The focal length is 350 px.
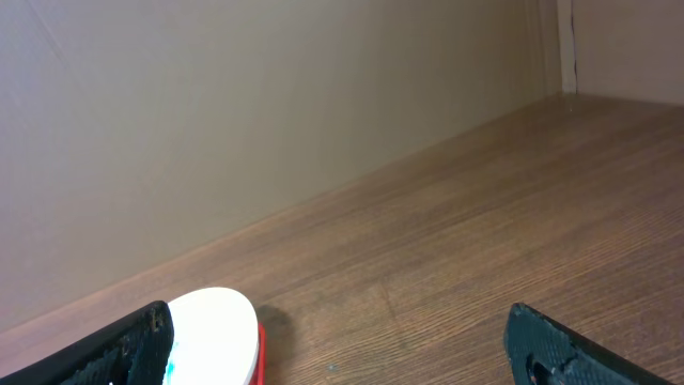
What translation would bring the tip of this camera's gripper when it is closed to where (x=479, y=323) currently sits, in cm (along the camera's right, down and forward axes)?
(11.7, 7.5, 19.3)

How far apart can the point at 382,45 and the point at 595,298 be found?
0.455 metres

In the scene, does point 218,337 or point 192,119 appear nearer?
point 218,337

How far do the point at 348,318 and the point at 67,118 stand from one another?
0.501m

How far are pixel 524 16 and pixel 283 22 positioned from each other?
1.352 feet

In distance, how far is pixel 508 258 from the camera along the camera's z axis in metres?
0.339

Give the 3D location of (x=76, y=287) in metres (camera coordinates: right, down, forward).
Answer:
(-0.463, 0.169, 0.606)

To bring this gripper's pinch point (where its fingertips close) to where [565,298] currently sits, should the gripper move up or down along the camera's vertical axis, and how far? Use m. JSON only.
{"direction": "down", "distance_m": 0.053}

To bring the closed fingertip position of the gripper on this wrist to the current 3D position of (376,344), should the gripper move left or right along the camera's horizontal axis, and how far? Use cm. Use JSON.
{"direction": "right", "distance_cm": 3.4}

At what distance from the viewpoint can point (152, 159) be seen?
0.554m

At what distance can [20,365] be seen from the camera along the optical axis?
48.7 cm

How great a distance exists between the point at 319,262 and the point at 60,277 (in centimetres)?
48.3

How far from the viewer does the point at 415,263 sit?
1.248 ft

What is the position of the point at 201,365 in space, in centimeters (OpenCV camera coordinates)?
(-13.4, 17.0, 33.6)

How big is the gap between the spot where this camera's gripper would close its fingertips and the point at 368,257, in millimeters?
330

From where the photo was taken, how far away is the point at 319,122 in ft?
1.929

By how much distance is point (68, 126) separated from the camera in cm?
51.3

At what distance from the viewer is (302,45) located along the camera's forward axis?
1.767ft

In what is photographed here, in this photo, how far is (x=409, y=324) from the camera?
0.312 meters

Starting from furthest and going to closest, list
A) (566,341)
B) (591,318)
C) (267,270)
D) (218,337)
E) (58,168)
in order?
(58,168)
(267,270)
(218,337)
(591,318)
(566,341)

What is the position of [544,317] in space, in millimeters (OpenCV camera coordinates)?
(48, 30, 81)

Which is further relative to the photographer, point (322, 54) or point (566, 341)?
point (322, 54)

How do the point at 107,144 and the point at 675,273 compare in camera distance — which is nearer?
the point at 675,273

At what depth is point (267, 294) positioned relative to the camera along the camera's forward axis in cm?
42.6

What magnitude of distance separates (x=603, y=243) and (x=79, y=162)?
68.7 cm

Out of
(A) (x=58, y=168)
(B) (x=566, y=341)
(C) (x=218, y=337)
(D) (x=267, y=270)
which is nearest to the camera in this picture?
(B) (x=566, y=341)

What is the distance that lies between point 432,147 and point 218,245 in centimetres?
42.2
